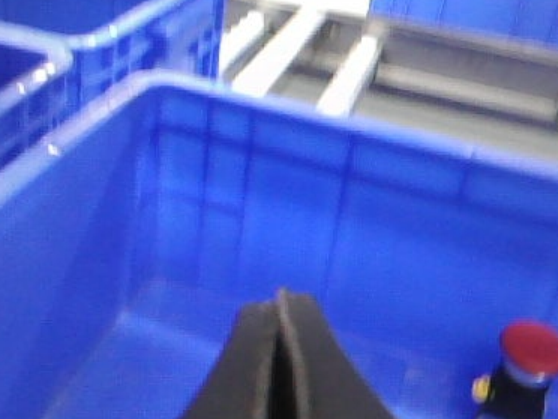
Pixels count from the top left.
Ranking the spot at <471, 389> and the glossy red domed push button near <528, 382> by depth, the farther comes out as the spot at <471, 389>.
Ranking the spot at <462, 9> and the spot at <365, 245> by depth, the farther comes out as the spot at <462, 9>.
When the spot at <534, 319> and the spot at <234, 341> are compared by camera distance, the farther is the spot at <534, 319>.
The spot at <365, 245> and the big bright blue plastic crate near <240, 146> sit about 3.9 in from each other.
